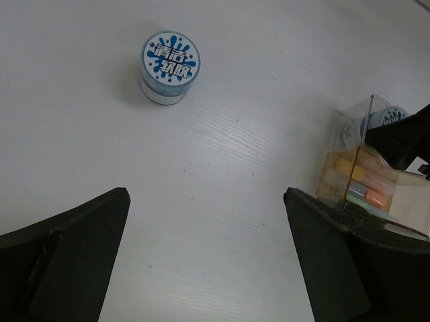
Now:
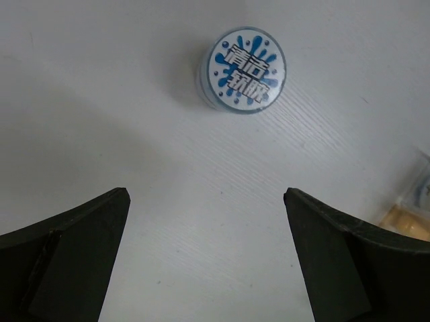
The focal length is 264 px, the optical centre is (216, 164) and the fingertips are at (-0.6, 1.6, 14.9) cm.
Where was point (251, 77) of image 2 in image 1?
[176, 62]
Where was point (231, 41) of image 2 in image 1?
[155, 42]
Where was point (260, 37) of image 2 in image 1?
[174, 36]
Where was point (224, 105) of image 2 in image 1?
[161, 84]
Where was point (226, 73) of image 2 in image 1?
[157, 63]
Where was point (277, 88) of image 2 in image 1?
[196, 66]
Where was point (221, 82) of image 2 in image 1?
[155, 69]
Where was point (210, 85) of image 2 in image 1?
[148, 72]
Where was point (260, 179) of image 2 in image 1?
[212, 151]
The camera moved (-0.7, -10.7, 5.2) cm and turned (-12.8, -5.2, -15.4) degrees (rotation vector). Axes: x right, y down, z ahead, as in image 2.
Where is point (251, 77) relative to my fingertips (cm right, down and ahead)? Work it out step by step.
Same point in image 1: (176, 62)
Lens distortion: small
With the camera's turn undone = (176, 62) rotated by (12.8, 5.2, 15.4) degrees = (237, -17)
Shift in y = -17 - 77 = -94 px
Pixels from centre = -17 - 164 = -181 px
Depth = (focal length × move down - pixels from centre × move ahead) / shift = (264 × (-10.7) - (-181) × 5.2) / (-94) = (-2824.8 - (-941.2)) / (-94) = -1883.6 / (-94) = 20.0 cm
Right of the camera = (x - centre x) × depth / focal length = (251 - 216) × 20.0 / 264 = 2.7 cm
Down from the camera = (y - centre y) × depth / focal length = (77 - 164) × 20.0 / 264 = -6.6 cm
Offset = (right, down, depth) - fingertips = (2.7, -6.6, 20.0) - (-0.6, 1.6, 14.9) = (3.3, -8.2, 5.1) cm
Would closing now pinch that exact spot? no
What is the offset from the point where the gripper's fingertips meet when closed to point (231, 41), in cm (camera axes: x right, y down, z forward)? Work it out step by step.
Same point in image 1: (155, 42)
Lens distortion: small
With the camera's turn undone = (155, 42) rotated by (12.8, 5.2, 15.4) degrees = (220, -48)
Shift in y = -48 - 41 = -89 px
Pixels from centre = -48 - 164 = -212 px
Depth = (focal length × move down - pixels from centre × move ahead) / shift = (264 × (-10.7) - (-212) × 5.2) / (-89) = (-2824.8 - (-1102.4)) / (-89) = -1722.4 / (-89) = 19.4 cm
Right of the camera = (x - centre x) × depth / focal length = (231 - 216) × 19.4 / 264 = 1.1 cm
Down from the camera = (y - centre y) × depth / focal length = (41 - 164) × 19.4 / 264 = -9.0 cm
Offset = (right, down, depth) - fingertips = (1.1, -9.0, 19.4) - (-0.6, 1.6, 14.9) = (1.7, -10.6, 4.5) cm
Would closing now pinch that exact spot? no
